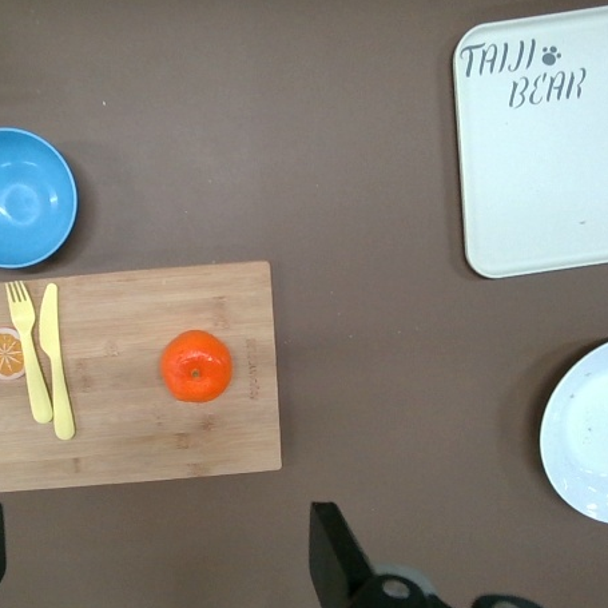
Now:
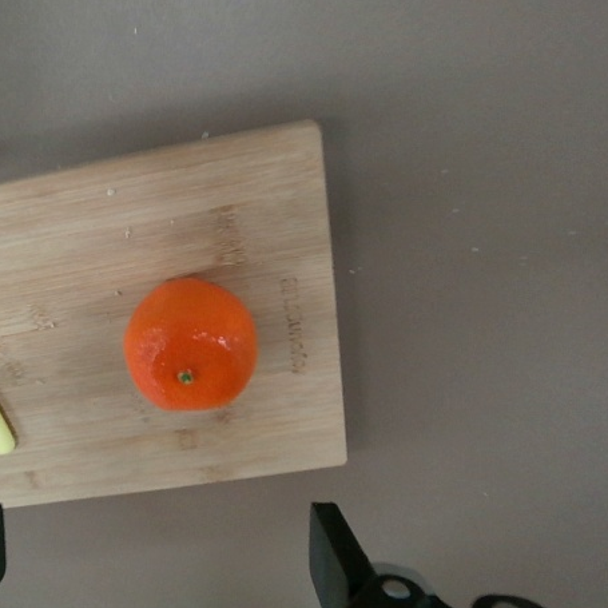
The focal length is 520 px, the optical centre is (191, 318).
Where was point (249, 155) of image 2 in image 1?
[234, 272]
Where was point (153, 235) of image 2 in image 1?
[181, 308]
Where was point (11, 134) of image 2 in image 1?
[117, 250]
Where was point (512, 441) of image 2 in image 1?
[383, 465]
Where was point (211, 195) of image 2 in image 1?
[214, 290]
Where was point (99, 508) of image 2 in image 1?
[114, 498]
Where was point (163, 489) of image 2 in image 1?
[161, 485]
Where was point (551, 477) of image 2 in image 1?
[411, 497]
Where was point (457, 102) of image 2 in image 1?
[335, 260]
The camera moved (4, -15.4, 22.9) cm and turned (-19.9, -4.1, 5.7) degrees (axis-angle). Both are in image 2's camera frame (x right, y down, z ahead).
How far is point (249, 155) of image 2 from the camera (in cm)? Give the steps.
Same point in image 1: (234, 272)
Lens distortion: small
Corrected for the turn = (234, 272) rotated by (19.9, 4.1, -5.7) degrees = (263, 68)
Shift in y = 68 - 155 = -87 px
Pixels from centre = 68 - 318 = -250 px
Depth = (focal length × move down - pixels from centre × move ahead) / shift = (520 × (-15.4) - (-250) × 22.9) / (-87) = (-8008 - (-5725)) / (-87) = -2283 / (-87) = 26.2 cm
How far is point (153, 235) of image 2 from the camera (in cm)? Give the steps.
Same point in image 1: (181, 308)
Lens distortion: small
Corrected for the turn = (181, 308) rotated by (19.9, 4.1, -5.7) degrees = (209, 118)
Shift in y = 118 - 235 = -117 px
Pixels from centre = 118 - 318 = -200 px
Depth = (focal length × move down - pixels from centre × move ahead) / shift = (520 × (-15.4) - (-200) × 22.9) / (-117) = (-8008 - (-4580)) / (-117) = -3428 / (-117) = 29.3 cm
